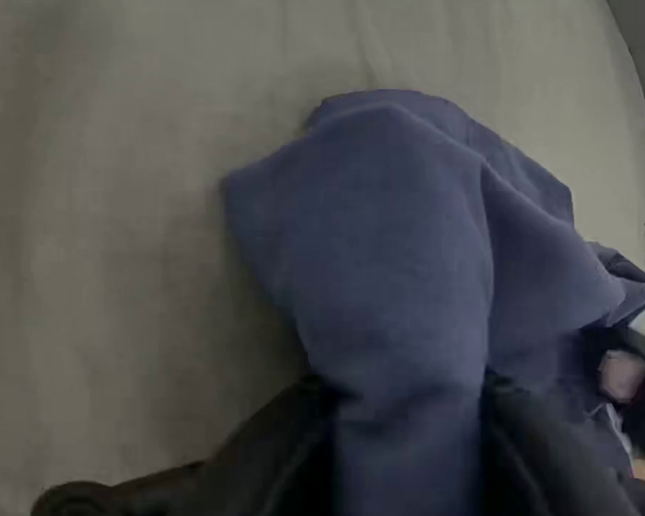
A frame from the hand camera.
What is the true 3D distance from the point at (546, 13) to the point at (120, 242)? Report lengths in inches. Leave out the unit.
16.4
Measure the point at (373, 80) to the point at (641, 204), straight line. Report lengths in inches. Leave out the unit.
27.9
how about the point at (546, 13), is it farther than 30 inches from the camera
no
